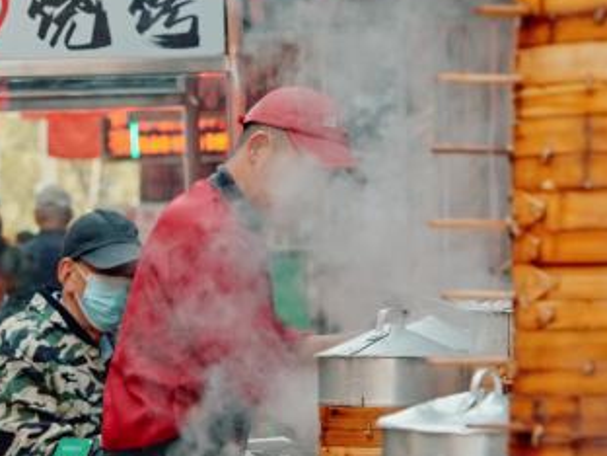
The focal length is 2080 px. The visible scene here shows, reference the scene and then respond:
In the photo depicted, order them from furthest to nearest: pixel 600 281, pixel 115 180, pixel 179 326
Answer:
pixel 115 180
pixel 179 326
pixel 600 281

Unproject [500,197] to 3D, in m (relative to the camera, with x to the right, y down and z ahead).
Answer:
(0.97, -0.15, 10.29)

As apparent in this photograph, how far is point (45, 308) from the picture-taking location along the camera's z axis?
7.13m

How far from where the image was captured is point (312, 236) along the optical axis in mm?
7311

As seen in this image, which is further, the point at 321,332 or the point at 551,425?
the point at 321,332

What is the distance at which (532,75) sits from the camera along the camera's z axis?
3.55 m

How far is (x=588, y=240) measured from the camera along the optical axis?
3.45 m

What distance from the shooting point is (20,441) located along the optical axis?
22.5ft

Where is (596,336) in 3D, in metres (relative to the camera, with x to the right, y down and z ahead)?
(0.48, 0.18, 3.43)

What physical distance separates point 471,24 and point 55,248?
2458mm

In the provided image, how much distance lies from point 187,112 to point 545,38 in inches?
264

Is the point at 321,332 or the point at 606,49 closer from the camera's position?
the point at 606,49

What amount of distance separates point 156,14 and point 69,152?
10.6 ft

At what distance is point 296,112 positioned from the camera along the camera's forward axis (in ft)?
19.9

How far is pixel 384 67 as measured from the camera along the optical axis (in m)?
9.99

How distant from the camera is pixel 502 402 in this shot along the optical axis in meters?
4.01

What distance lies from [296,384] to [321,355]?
49.5 inches

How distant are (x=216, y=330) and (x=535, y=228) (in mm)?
2501

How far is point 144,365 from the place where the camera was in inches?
236

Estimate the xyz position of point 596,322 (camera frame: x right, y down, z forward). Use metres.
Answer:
(0.48, 0.16, 3.44)

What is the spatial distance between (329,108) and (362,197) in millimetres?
1067

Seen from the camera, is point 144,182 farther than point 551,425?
Yes

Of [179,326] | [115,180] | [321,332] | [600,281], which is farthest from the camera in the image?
[115,180]
